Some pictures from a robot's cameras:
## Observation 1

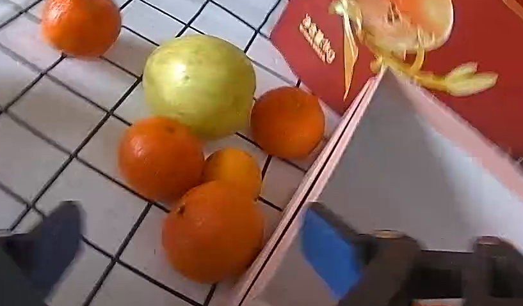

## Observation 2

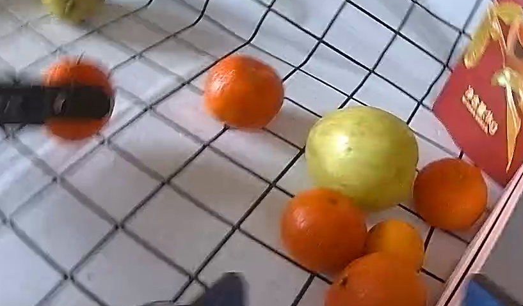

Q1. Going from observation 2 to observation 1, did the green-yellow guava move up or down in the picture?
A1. up

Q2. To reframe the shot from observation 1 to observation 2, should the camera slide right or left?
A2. left

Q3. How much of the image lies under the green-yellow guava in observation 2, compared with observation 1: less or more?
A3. less

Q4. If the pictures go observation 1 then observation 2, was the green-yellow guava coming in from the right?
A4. no

